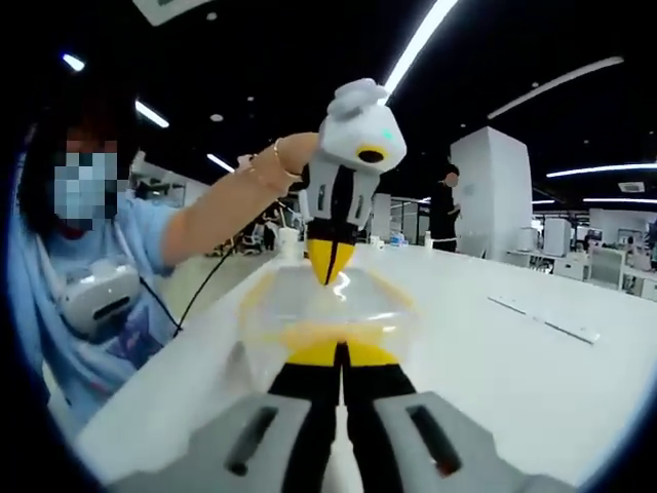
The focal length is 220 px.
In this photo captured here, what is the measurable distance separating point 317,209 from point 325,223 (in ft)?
0.050

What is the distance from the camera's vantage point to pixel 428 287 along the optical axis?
0.495m

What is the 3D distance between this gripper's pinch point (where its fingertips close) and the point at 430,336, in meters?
0.170

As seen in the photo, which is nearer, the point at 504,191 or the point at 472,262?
the point at 472,262

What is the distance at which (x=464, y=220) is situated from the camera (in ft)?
9.886

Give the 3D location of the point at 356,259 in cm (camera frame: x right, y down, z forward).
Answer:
(6.9, 4.9, 95.6)

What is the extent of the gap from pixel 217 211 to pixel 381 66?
2795mm

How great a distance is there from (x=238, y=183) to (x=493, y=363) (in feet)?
1.237

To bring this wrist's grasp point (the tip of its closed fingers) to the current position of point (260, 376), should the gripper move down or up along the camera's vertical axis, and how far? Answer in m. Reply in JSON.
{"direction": "down", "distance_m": 0.060}

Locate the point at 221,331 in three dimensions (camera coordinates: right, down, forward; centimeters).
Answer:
(-15.4, 10.6, 23.2)

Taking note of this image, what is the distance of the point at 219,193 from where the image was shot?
26.1cm

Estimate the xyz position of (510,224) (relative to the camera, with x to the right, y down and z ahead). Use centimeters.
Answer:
(237.2, -33.5, 233.3)

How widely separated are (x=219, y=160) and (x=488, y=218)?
216.40 inches

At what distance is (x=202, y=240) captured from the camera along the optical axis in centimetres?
28.4

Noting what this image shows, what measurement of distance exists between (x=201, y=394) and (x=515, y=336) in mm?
367

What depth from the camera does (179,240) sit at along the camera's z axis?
0.895 ft

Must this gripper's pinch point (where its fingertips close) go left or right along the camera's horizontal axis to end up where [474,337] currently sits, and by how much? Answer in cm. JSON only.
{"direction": "right", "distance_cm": 16.7}

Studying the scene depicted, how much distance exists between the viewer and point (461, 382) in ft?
0.484

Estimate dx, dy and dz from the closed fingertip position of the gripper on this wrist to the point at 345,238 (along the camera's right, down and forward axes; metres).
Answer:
(-0.007, -0.064, 0.080)

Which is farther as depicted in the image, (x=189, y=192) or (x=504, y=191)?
(x=189, y=192)

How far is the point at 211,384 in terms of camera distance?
0.436 feet

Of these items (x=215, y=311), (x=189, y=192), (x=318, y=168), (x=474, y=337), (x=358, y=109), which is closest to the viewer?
(x=358, y=109)

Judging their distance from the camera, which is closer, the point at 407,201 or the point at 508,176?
the point at 508,176

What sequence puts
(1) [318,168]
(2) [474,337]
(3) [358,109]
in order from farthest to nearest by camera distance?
(2) [474,337]
(1) [318,168]
(3) [358,109]

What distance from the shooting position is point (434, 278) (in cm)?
59.1

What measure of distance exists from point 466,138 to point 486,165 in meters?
0.736

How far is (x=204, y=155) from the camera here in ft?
12.842
